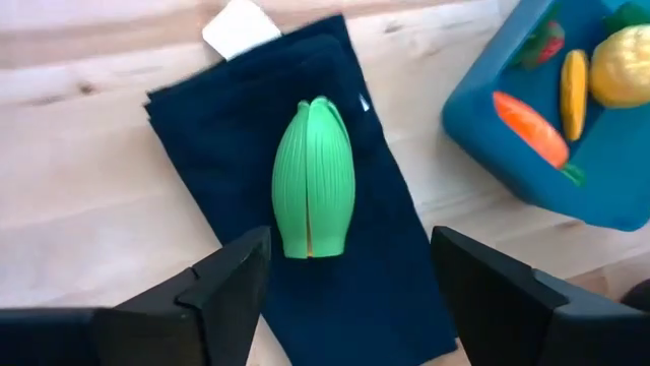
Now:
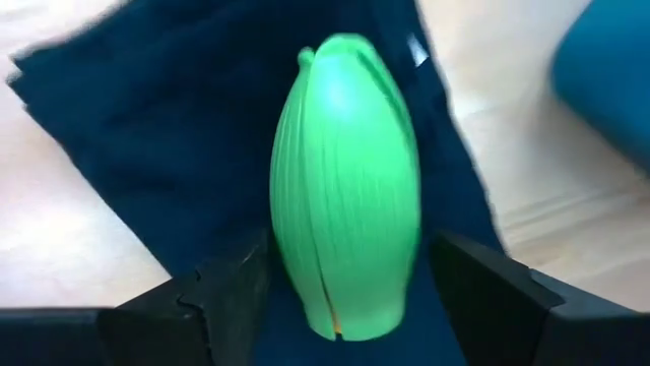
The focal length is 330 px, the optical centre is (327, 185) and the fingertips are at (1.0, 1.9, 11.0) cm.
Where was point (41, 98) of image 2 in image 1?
[162, 112]
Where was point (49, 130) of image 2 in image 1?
[157, 132]
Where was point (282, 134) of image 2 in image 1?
[285, 143]
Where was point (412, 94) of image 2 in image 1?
[360, 127]
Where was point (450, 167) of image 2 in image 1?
[384, 168]
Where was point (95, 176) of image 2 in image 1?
[178, 156]
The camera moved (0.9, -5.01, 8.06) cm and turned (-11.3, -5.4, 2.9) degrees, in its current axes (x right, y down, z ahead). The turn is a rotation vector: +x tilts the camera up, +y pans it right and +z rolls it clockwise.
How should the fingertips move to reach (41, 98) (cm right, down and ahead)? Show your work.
In image 1: (162, 112)
Lens distortion: small
With the camera's turn undone = (162, 112) rotated by (11.3, 5.4, -2.9) degrees = (185, 53)
Shift in x = 185 - 41 = 144 px
Pixels from centre = 185 - 327 = -142 px
Depth = (focal length * move right - pixels from centre * move ahead) / shift = (330 * 0.9 - (-142) * 8.06) / 144 = (297 - (-1144.52)) / 144 = 1441.52 / 144 = 10.0 cm
Right of the camera = (x - centre x) * depth / focal length = (41 - 327) * 10.0 / 330 = -8.7 cm
Down from the camera = (y - centre y) * depth / focal length = (98 - 185) * 10.0 / 330 = -2.6 cm
Offset = (right, down, depth) - fingertips = (-8.7, -2.6, 10.0) - (1.0, 1.9, 11.0) = (-9.7, -4.5, -1.0) cm
Between the fingers? no
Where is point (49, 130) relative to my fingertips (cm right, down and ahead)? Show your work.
In image 1: (157, 132)
Lens distortion: small
With the camera's turn undone = (157, 132) rotated by (11.3, 5.4, -2.9) degrees = (183, 74)
Shift in x = 183 - 49 = 134 px
Pixels from centre = 183 - 327 = -144 px
Depth = (focal length * move right - pixels from centre * move ahead) / shift = (330 * 0.9 - (-144) * 8.06) / 134 = (297 - (-1160.64)) / 134 = 1457.64 / 134 = 10.9 cm
Right of the camera = (x - centre x) * depth / focal length = (49 - 327) * 10.9 / 330 = -9.2 cm
Down from the camera = (y - centre y) * depth / focal length = (130 - 185) * 10.9 / 330 = -1.8 cm
Offset = (right, down, depth) - fingertips = (-9.2, -1.8, 10.9) - (1.0, 1.9, 11.0) = (-10.2, -3.7, -0.1) cm
Between the fingers? no
